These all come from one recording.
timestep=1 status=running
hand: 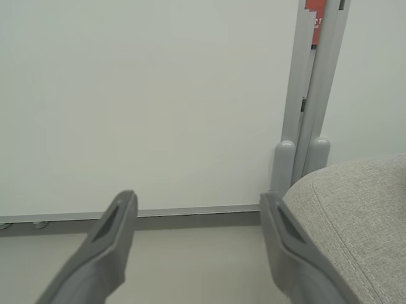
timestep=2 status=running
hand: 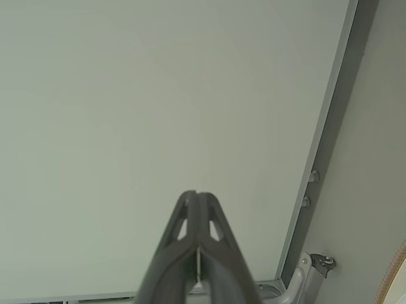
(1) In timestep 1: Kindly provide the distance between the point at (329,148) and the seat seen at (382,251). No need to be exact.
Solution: 42 centimeters
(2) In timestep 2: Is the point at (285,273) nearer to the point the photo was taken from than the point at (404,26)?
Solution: no
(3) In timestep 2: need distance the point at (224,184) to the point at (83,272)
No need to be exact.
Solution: 49 centimeters
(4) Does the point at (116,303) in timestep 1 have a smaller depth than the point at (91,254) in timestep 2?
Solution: yes
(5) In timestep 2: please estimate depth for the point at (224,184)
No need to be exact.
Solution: 81 centimeters
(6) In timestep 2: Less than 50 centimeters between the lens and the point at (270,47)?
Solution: no
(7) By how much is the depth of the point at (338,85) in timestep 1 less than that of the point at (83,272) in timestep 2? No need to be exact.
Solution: 29 centimeters
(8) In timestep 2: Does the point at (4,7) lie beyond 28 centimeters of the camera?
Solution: yes
